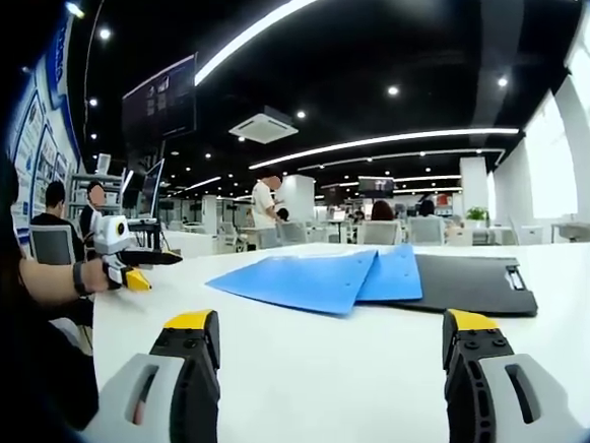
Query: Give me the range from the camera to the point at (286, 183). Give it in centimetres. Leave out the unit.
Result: 527.0
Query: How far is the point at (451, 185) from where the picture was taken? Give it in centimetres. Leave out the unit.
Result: 463.8
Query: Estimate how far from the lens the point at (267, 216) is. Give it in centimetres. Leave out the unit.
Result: 266.0
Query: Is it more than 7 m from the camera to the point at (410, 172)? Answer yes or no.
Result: No
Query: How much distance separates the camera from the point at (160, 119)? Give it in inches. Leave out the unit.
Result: 29.7
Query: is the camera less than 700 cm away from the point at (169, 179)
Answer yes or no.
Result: Yes
